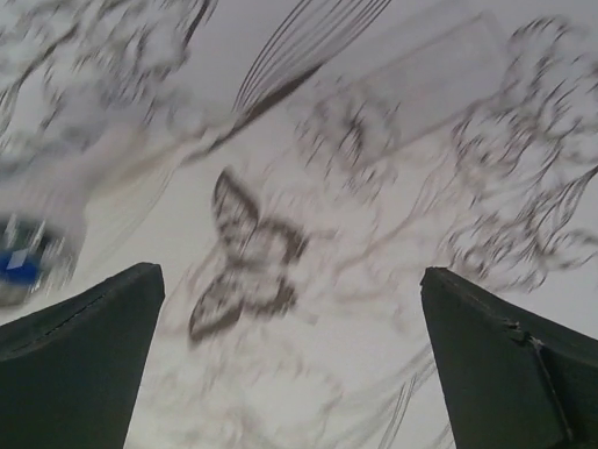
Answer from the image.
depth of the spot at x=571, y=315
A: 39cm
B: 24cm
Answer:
B
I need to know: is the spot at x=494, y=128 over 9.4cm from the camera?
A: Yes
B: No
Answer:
A
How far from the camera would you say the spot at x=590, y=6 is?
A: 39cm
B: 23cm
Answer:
B
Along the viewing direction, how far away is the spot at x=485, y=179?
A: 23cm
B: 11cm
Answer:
A
